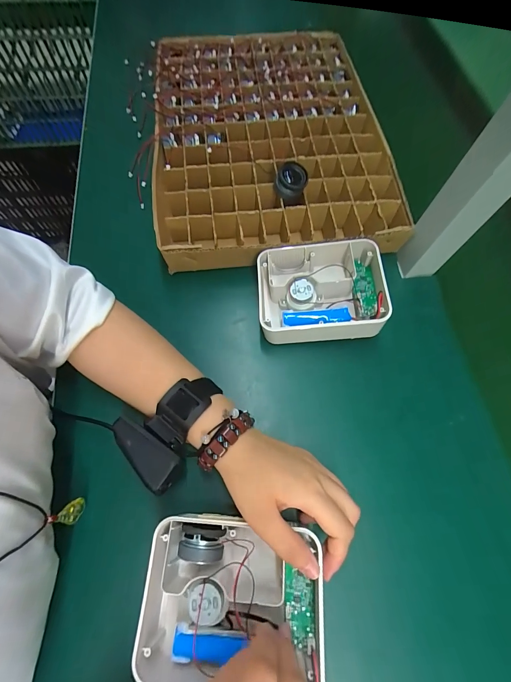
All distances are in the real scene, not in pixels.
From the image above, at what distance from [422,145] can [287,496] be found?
3.872 feet

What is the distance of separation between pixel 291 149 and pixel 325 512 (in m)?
0.422

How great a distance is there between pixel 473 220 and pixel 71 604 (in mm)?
514

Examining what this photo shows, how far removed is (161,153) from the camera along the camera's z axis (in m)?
0.388

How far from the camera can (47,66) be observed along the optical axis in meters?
0.780

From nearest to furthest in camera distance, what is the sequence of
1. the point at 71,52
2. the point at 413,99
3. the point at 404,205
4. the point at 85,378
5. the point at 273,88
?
the point at 85,378
the point at 404,205
the point at 273,88
the point at 71,52
the point at 413,99

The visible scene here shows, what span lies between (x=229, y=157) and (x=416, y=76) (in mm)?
816

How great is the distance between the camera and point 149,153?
39.4 centimetres

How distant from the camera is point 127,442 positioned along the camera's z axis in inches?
9.88

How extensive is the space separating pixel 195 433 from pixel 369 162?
380mm

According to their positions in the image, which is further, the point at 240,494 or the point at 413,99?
the point at 413,99

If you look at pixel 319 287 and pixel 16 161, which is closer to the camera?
pixel 319 287

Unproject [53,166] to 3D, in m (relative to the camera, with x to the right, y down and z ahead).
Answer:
(-0.641, -0.554, 0.962)

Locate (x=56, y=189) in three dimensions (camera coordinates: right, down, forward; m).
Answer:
(-0.686, -0.522, 1.045)

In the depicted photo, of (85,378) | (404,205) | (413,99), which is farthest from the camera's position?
(413,99)

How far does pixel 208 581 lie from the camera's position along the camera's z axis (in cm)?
22.1

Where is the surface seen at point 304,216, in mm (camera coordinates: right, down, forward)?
(58, -148, 360)

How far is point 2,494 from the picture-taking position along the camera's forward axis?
188mm

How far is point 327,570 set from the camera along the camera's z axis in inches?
8.63

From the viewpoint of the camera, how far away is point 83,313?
0.891ft

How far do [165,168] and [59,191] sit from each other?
3.073ft

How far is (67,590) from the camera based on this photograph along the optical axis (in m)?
0.281

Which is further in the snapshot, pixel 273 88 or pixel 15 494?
pixel 273 88
